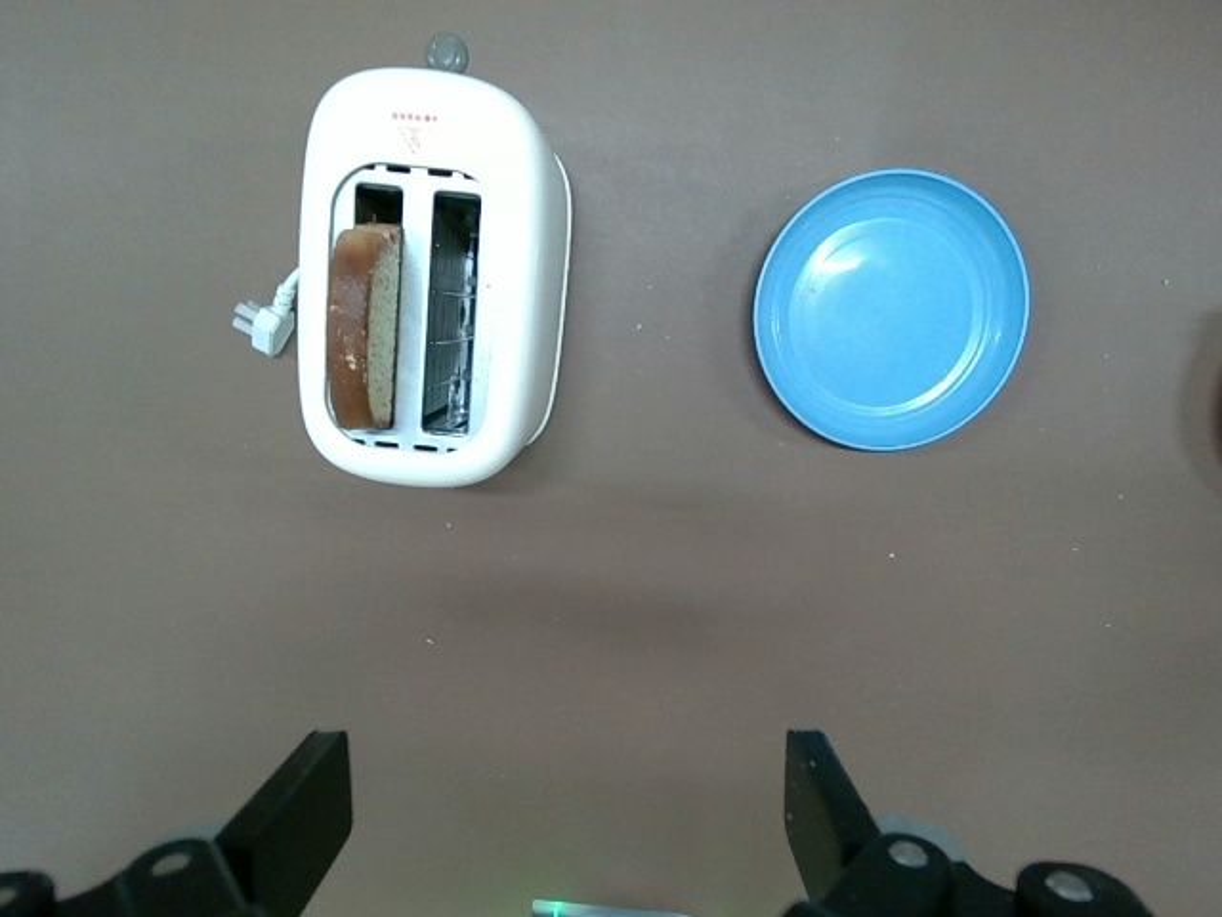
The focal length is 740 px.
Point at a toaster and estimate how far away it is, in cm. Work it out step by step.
Position in the image: (434, 172)
Edge pixels: (421, 484), (443, 72)
Apparent size = sqrt((443 - 421)^2 + (484 - 72)^2) = 413 px
Actual size ≈ 21.6 cm
Depth = focal length * actual size / apparent size = 740 * 21.6 / 413 = 38.7 cm
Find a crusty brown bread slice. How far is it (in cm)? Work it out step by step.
Position in the image: (363, 297)
Edge pixels: (357, 429), (367, 225)
Apparent size = sqrt((367 - 357)^2 + (429 - 225)^2) = 204 px
Actual size ≈ 9.9 cm
Depth = focal length * actual size / apparent size = 740 * 9.9 / 204 = 35.9 cm
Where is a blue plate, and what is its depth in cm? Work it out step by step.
Position in the image: (892, 297)
Edge pixels: (891, 170), (891, 449)
Apparent size = 449 - 170 = 279 px
Actual size ≈ 19.8 cm
Depth = focal length * actual size / apparent size = 740 * 19.8 / 279 = 52.5 cm
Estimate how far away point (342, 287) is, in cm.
34.3
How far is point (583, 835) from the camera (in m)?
0.64
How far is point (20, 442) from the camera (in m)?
0.58
